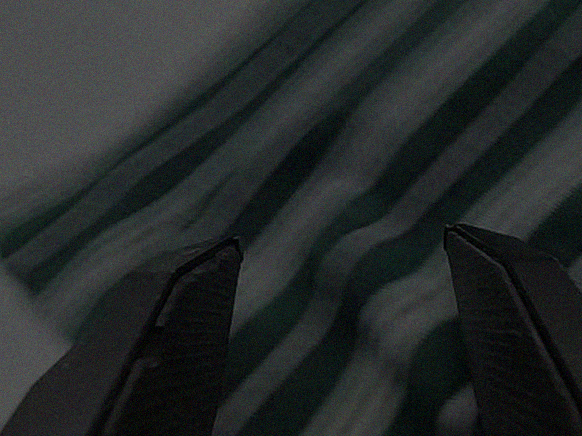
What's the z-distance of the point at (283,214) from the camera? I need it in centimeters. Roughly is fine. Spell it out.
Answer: Fourteen centimetres.
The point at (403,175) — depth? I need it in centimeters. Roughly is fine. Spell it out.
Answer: Thirteen centimetres.
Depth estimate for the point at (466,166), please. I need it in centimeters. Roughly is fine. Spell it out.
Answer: Thirteen centimetres.
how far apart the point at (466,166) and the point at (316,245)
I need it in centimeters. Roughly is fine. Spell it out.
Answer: Five centimetres.
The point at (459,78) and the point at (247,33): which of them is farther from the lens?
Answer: The point at (247,33).
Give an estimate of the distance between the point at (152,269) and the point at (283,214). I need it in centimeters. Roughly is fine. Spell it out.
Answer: Seven centimetres.
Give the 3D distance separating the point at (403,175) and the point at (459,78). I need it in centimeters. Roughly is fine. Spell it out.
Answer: Three centimetres.
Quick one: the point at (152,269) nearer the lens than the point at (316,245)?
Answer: Yes.
